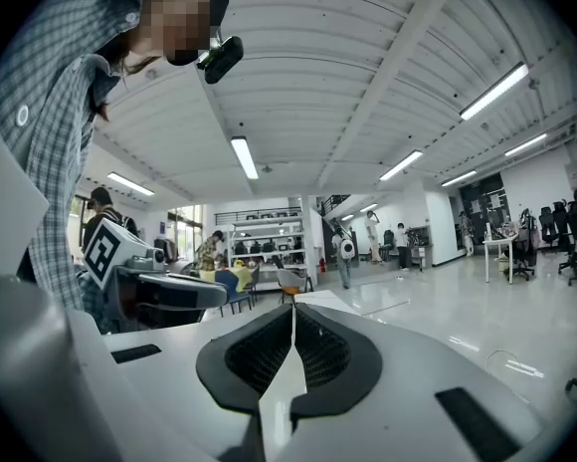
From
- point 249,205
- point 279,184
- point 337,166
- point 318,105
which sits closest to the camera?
point 318,105

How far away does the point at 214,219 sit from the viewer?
486.2 cm

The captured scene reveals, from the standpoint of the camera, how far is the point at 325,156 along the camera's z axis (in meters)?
2.945

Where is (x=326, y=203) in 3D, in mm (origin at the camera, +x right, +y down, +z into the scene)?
(1451, -1041, 5549)

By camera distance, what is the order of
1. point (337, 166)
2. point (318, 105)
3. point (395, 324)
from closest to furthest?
point (395, 324) → point (318, 105) → point (337, 166)

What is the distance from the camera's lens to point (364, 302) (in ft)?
7.639

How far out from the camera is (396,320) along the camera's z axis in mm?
1525

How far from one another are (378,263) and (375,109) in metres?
4.277

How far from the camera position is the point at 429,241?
357.9 cm

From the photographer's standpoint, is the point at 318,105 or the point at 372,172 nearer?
the point at 318,105

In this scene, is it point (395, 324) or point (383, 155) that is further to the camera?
point (383, 155)

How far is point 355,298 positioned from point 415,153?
9.512 ft

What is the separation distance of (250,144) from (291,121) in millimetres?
852

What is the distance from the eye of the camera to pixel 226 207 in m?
4.940

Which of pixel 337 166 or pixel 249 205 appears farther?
pixel 249 205

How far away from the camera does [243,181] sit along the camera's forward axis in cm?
341.1

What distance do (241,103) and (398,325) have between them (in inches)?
134.02

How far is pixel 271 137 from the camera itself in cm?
229.3

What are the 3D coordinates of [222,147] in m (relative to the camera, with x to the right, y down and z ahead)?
(-1.135, -1.419, 2.279)

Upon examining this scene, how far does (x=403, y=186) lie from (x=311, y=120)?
4468 millimetres

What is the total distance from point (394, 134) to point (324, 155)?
1423mm

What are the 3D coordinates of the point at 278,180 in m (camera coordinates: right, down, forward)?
(-0.284, -1.356, 3.941)

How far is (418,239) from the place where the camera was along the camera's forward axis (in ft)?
12.701
